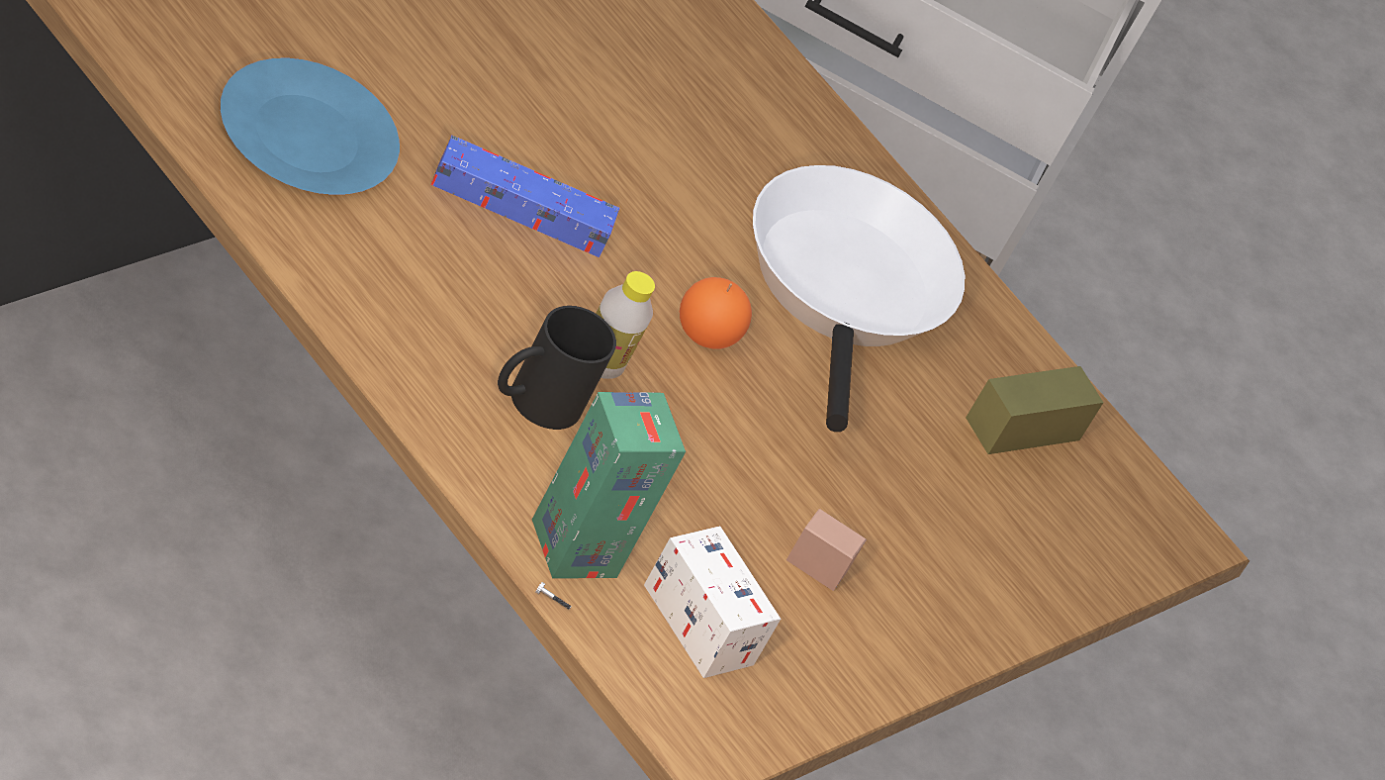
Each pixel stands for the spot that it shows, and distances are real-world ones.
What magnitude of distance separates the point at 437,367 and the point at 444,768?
0.972m

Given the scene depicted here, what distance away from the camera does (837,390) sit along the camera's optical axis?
4861 millimetres

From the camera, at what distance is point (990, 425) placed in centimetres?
496.8

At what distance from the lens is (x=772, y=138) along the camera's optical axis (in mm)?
5189

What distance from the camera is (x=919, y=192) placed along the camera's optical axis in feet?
17.115

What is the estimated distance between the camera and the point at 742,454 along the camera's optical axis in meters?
4.847

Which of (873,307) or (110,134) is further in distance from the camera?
(110,134)

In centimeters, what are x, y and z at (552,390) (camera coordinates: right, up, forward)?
(-13.8, 0.0, 473.5)

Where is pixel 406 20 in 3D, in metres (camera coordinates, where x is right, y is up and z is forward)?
(-0.303, 0.391, 5.102)

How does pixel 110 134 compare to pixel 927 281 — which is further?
pixel 110 134

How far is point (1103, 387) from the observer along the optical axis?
649.4 centimetres

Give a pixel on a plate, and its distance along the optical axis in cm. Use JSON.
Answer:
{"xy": [310, 126], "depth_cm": 493.3}

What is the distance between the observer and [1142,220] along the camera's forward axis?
6760 mm

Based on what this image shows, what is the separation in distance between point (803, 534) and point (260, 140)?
0.693m

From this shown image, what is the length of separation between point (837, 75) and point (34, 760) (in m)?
1.270

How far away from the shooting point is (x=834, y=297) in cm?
504.8

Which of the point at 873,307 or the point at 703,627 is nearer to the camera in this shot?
the point at 703,627

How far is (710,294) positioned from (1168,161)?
209.8 cm
